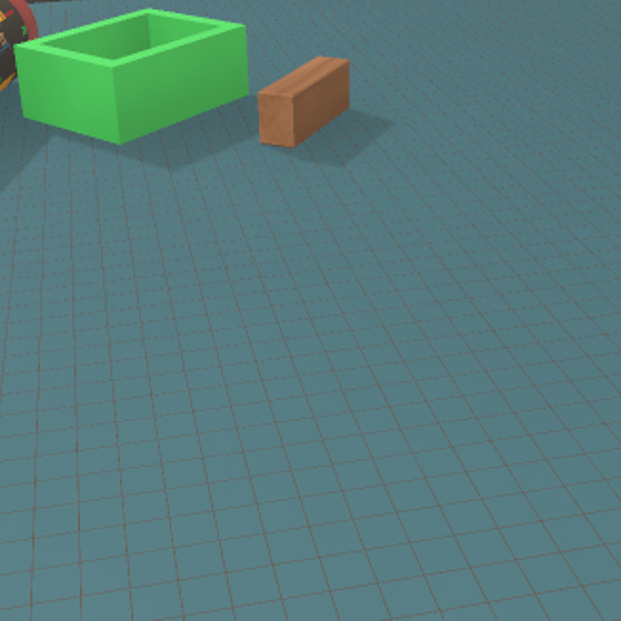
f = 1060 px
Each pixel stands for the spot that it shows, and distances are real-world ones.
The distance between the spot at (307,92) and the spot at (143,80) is 7.4 cm.
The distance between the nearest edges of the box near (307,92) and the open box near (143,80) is 3.9 cm.
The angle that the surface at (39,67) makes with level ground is 90 deg.
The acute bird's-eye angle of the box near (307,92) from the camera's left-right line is 64 deg.
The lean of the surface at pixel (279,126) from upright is 0 deg.
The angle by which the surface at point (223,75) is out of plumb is 0 deg.
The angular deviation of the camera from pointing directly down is 61 deg.
